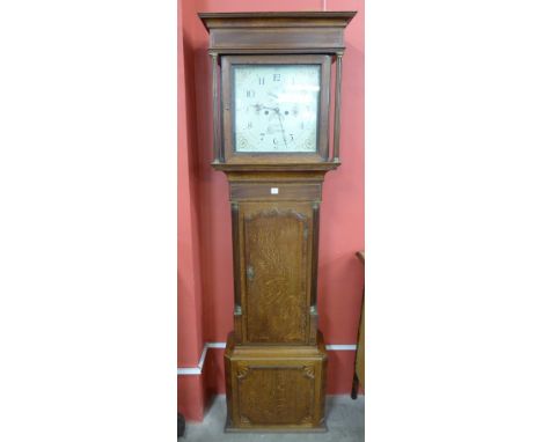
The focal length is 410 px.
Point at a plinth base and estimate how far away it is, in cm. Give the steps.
Position in the image: (276, 387)
Endpoints: (226, 387), (324, 388)
Span in the image = √((324 − 226)² + (388 − 387)²) = 98 px
Real span ≈ 48.3 cm
Distance from the camera = focal length × real span / span in the image = 410 × 48.3 / 98 = 202.1 cm
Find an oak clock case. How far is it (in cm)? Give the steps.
Position in the image: (276, 206)
Endpoints: (276, 15), (276, 428)
Span in the image = 428 − 15 = 413 px
Real span ≈ 187.3 cm
Distance from the camera = focal length × real span / span in the image = 410 × 187.3 / 413 = 185.9 cm
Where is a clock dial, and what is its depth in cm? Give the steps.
Position in the image: (276, 108)
Endpoints: (265, 152), (286, 65)
Span in the image = √((286 − 265)² + (152 − 65)²) = 89 px
Real span ≈ 38.9 cm
Distance from the camera = focal length × real span / span in the image = 410 × 38.9 / 89 = 179.2 cm
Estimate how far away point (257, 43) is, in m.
1.70
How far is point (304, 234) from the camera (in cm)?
188.8
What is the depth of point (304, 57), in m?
1.72
